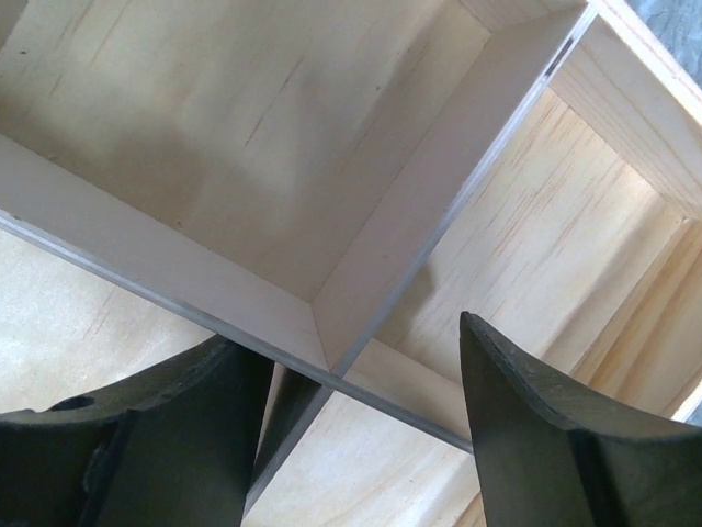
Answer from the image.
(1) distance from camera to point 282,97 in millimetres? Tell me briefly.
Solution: The range from the camera to point 282,97 is 145 millimeters.
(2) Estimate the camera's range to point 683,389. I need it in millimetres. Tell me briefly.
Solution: In this image, the depth of point 683,389 is roughly 149 millimeters.
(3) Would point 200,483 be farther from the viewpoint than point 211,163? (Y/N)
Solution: N
